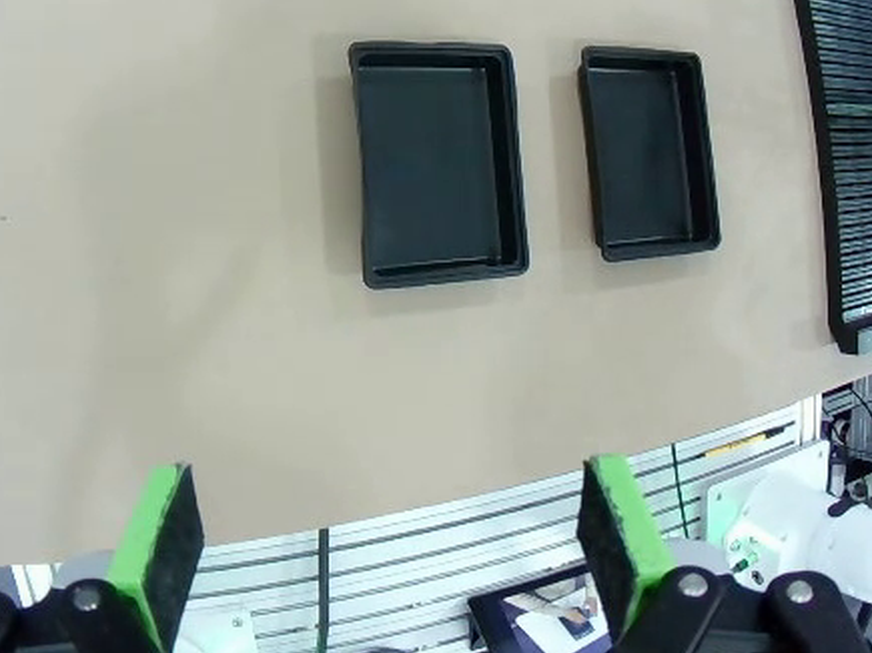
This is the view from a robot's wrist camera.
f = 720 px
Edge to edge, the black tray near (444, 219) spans 129 mm.
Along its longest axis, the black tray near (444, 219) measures 190 mm.
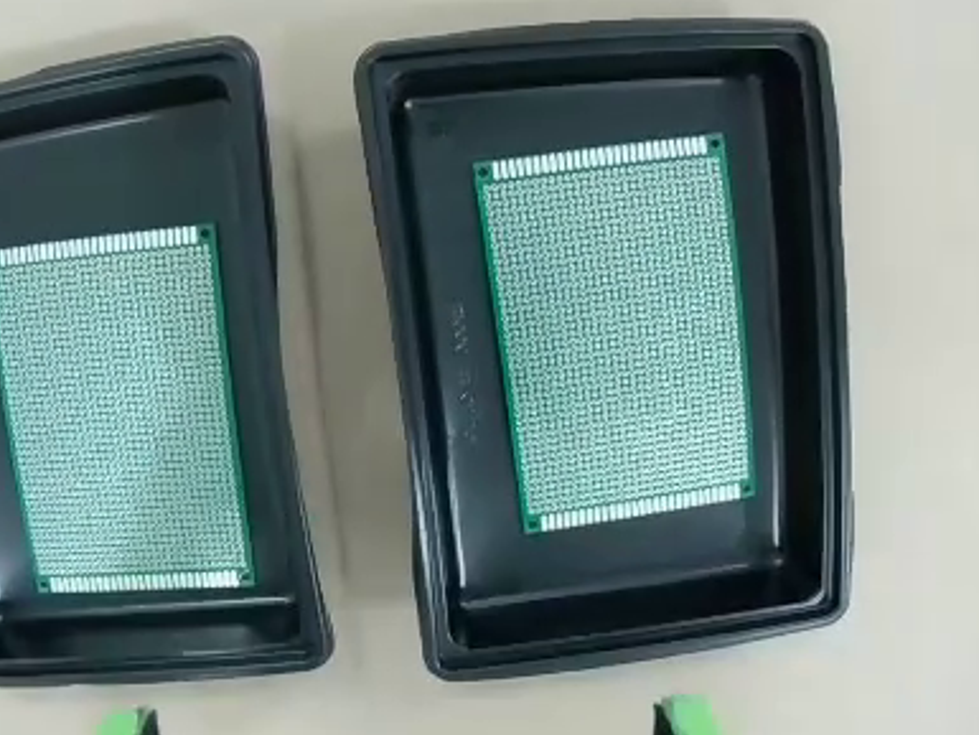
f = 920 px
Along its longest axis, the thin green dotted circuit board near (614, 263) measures 119 mm.
